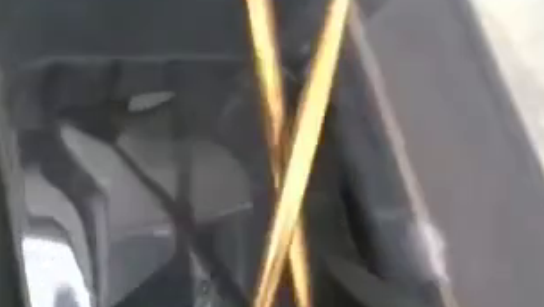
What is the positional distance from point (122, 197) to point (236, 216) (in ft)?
0.140

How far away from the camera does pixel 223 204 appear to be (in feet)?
0.700

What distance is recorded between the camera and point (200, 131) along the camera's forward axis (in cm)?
22.0

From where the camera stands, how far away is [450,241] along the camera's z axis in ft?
0.649

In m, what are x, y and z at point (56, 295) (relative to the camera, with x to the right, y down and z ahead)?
(-0.068, 0.045, 0.175)

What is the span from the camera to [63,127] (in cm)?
19.6

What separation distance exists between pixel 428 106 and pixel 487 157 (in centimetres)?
2.4

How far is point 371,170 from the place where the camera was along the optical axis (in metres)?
0.198

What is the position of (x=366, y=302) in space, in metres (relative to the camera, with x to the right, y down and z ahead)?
(0.012, 0.020, 0.078)

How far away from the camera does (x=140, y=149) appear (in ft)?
0.679

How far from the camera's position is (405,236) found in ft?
0.662

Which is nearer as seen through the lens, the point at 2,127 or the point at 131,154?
the point at 2,127

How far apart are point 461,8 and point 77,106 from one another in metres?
0.130

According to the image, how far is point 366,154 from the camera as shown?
197 mm

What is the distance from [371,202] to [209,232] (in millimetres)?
57

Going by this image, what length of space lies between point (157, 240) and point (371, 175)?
0.249 feet

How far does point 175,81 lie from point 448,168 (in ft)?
0.337

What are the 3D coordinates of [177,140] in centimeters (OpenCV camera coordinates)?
(-3.6, -0.5, 21.5)

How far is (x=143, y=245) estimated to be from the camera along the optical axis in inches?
7.65
